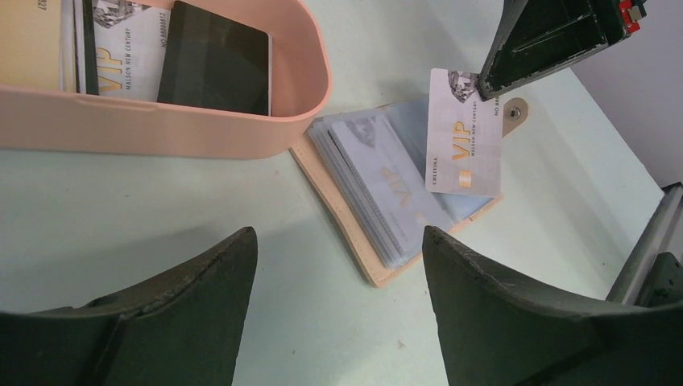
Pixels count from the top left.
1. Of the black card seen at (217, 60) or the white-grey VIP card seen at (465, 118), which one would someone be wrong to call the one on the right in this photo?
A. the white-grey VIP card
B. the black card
B.
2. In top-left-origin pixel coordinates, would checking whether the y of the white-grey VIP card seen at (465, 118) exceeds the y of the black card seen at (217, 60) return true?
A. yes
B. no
A.
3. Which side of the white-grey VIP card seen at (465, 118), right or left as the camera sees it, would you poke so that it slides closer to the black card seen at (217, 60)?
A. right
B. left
A.
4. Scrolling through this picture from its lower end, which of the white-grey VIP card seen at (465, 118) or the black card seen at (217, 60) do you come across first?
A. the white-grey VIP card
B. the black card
A.
